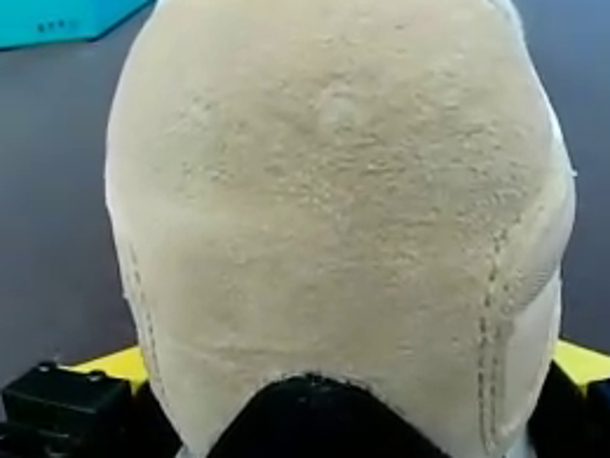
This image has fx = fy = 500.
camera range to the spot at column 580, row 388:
0.077 metres.
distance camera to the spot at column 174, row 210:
0.064 metres.
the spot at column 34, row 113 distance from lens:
0.296 metres.
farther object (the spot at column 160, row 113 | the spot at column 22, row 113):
The spot at column 22, row 113.
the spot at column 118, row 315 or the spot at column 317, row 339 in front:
The spot at column 317, row 339.
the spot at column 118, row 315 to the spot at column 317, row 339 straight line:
0.123 metres.
